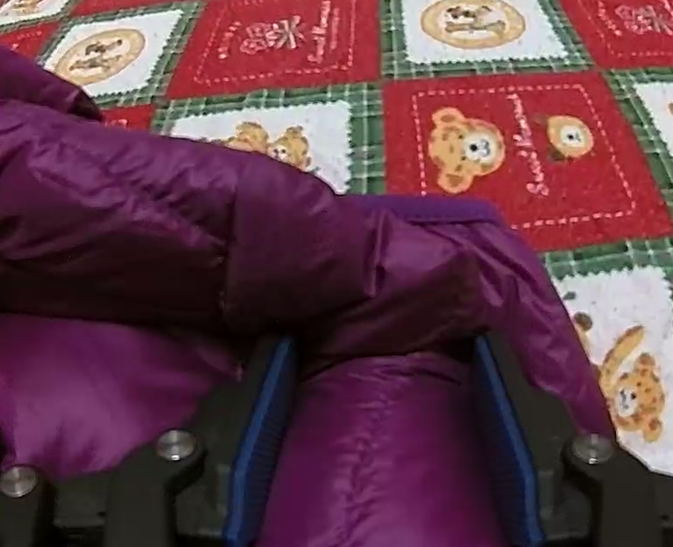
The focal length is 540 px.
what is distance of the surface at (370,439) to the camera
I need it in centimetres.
Estimated at 9.5 centimetres.

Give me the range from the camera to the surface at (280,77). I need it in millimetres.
Somewhere near 219 millimetres.

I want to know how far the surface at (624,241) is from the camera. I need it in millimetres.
The surface at (624,241) sits about 148 millimetres away.

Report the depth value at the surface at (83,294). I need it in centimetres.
I'd estimate 10.3 centimetres.

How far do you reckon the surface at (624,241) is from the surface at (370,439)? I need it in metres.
Looks like 0.105 metres.

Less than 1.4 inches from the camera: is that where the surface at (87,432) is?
no

